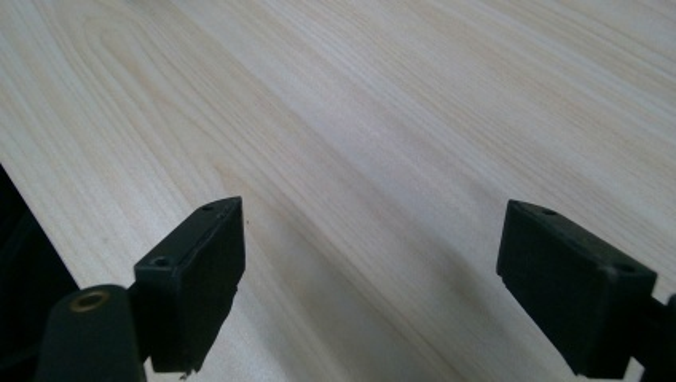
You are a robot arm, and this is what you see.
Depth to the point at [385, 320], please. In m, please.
0.120
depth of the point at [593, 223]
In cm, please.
12.6
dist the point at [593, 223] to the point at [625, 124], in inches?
1.7
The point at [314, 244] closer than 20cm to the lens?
Yes.
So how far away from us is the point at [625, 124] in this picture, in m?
0.136
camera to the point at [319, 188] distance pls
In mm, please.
137
